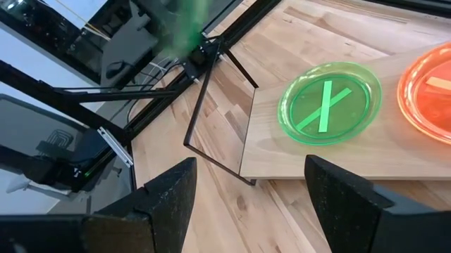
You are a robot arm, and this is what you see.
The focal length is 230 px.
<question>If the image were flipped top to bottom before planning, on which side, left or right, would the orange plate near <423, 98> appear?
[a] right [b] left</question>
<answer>a</answer>
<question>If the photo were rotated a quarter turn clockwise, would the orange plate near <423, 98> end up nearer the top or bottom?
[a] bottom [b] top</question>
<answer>a</answer>
